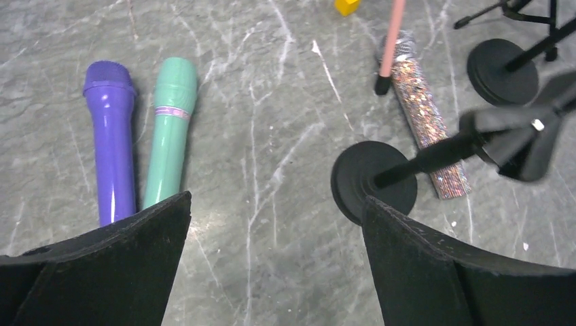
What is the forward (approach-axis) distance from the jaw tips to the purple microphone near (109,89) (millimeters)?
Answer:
Roughly 163 millimeters.
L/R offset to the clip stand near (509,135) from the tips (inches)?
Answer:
Around 5.0 inches to the right.
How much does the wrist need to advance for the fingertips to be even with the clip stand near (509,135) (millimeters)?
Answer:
Still 34 millimeters.
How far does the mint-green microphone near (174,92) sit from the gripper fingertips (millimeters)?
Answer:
Looks like 218 millimeters.
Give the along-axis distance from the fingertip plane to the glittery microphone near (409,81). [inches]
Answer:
Around 9.5 inches forward.
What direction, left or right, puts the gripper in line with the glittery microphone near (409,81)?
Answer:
That's right.
